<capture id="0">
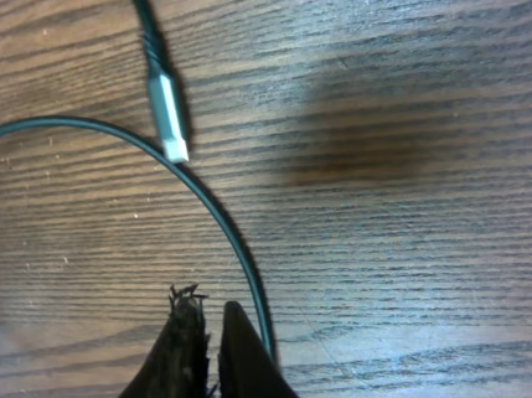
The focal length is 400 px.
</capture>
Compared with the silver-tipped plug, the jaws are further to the right in the image.
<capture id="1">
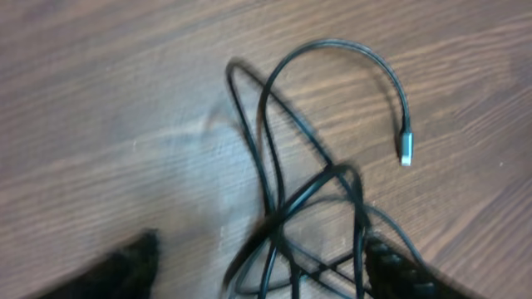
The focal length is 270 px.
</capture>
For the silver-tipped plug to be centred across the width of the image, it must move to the left.
